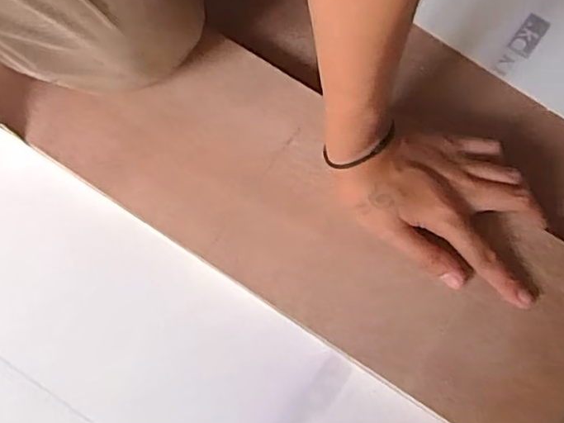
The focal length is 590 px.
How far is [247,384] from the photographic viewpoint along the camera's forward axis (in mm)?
403

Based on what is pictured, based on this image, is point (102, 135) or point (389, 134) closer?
point (389, 134)

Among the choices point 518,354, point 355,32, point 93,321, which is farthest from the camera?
point 93,321

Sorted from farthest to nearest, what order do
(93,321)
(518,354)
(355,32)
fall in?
(93,321) → (518,354) → (355,32)

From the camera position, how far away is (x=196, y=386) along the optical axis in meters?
0.41

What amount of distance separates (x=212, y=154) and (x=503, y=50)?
240mm

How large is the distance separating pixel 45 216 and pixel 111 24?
0.495 feet

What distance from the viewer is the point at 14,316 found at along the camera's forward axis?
419 millimetres

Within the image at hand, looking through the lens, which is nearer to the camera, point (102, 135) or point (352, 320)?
point (352, 320)

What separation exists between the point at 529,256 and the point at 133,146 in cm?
28.8

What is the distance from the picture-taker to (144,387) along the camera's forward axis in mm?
408

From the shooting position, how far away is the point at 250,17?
0.51 m

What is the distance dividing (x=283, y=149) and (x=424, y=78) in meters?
0.12

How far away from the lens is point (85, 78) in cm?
40.0

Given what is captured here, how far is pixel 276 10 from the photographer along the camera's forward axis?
0.50 m

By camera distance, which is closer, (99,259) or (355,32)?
(355,32)

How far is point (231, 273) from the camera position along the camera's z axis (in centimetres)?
40.3

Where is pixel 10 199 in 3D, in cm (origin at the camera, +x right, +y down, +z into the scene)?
(-19.0, -0.8, 43.9)

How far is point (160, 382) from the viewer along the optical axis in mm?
409

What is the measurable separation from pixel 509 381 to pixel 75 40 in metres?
0.34

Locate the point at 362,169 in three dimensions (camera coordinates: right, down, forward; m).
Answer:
(0.053, -0.027, 0.385)

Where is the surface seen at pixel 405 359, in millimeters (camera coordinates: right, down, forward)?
(80, 96, 374)

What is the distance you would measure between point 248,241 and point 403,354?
0.13 m
